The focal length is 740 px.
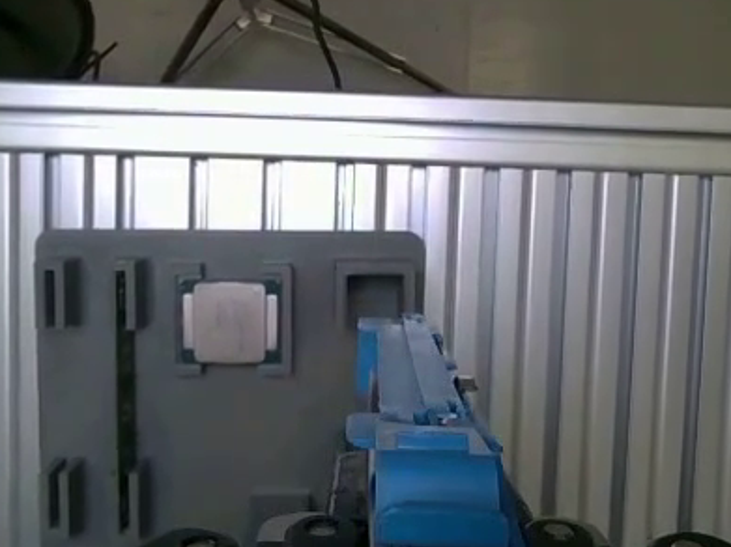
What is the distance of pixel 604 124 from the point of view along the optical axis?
415mm

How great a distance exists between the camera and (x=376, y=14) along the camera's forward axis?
120.2 centimetres

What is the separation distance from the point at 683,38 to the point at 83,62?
983 millimetres

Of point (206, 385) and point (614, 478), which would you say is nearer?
point (206, 385)

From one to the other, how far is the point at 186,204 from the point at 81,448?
142mm

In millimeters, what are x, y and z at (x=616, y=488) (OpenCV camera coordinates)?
(142, 122, 424)

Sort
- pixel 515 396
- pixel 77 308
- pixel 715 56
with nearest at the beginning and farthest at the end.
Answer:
pixel 77 308 → pixel 515 396 → pixel 715 56

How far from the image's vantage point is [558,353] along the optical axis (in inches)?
16.49

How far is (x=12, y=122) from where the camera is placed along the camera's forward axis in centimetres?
38.8

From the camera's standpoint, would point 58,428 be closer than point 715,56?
Yes

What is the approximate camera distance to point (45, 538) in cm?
39.2

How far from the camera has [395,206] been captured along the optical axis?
40.6 cm

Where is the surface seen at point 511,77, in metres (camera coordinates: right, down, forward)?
(0.242, -0.326, 1.224)

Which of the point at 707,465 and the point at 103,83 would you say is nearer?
the point at 103,83

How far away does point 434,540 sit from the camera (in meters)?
0.112

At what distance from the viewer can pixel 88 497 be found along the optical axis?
0.394 m

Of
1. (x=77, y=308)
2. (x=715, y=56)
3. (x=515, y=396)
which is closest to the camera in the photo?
(x=77, y=308)

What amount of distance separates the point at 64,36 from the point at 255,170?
0.876 meters

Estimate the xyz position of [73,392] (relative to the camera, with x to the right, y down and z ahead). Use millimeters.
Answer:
(-154, 63, 390)

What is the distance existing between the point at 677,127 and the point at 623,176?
4.2 cm

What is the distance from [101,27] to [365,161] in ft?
3.075

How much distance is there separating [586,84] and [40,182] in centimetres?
103.8

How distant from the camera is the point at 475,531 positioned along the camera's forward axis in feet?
0.367
